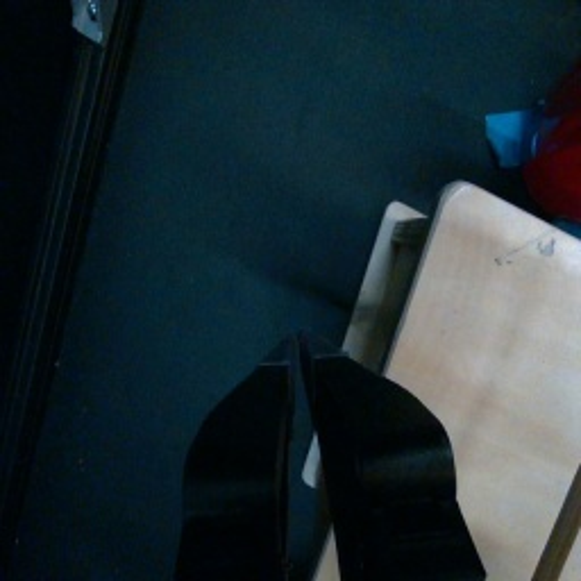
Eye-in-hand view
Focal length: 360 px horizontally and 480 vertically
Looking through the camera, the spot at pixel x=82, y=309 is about 28.0 centimetres away.
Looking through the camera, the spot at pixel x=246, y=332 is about 27.2 centimetres away.
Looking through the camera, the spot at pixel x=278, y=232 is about 26.1 centimetres away.
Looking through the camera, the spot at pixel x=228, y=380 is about 27.8 centimetres away.
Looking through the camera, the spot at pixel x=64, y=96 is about 23.9 centimetres away.
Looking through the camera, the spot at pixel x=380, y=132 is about 24.8 centimetres away.
